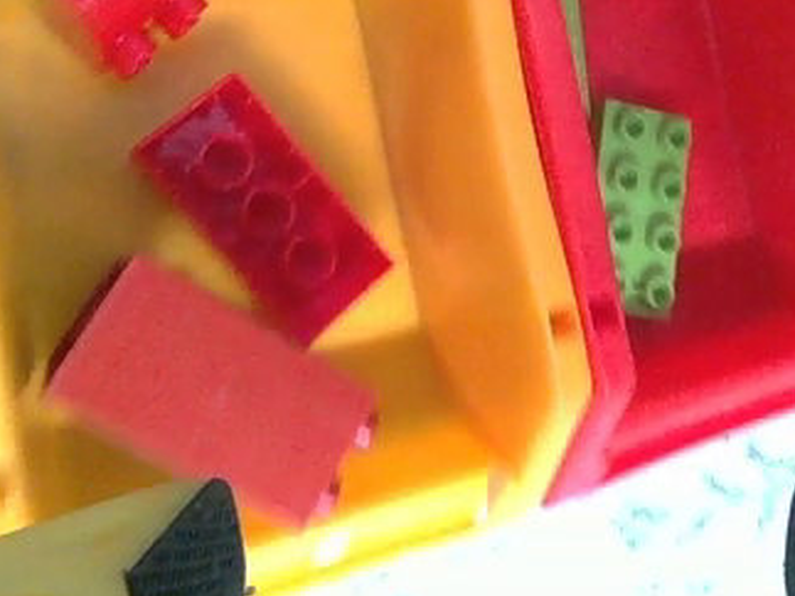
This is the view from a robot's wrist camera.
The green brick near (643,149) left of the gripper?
No.

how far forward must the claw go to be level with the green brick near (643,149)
20.1 cm from the fingertips.

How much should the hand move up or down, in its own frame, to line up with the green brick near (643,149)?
Shift 5.1 cm down.

